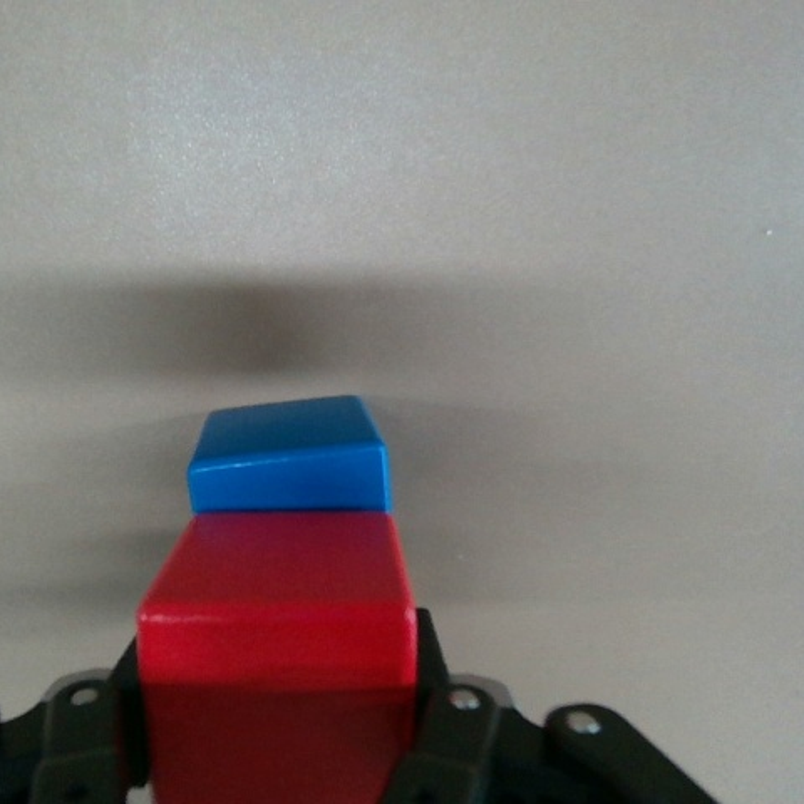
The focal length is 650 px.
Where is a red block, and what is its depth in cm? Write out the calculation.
Pixel: (277, 618)
Edges: (139, 658), (414, 658)
Apparent size = 414 - 139 = 275 px
Actual size ≈ 5.0 cm
Distance from the camera = focal length * actual size / apparent size = 650 * 5.0 / 275 = 11.8 cm
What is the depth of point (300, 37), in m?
0.177
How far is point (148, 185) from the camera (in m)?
0.183
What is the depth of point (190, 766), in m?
0.119
